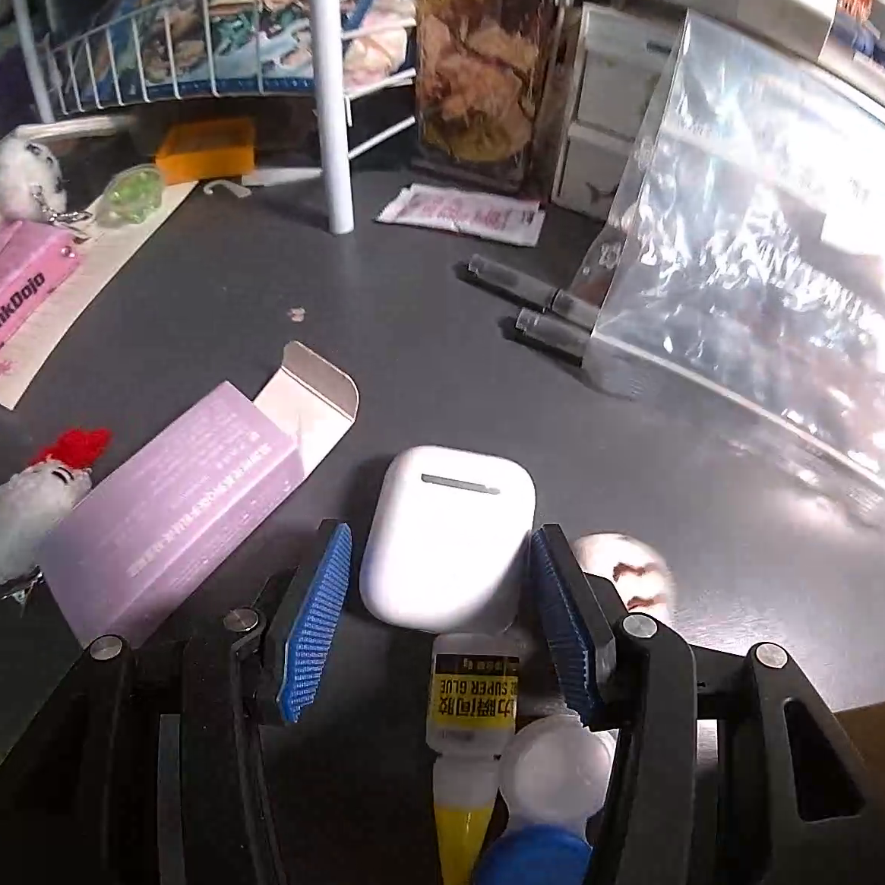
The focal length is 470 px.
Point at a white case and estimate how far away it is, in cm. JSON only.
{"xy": [445, 550], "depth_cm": 11.3}
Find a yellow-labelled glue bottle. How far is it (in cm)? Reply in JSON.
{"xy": [475, 670], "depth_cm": 9.5}
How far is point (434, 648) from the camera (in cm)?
10.2
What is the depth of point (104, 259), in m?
0.218
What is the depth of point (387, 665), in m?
0.114
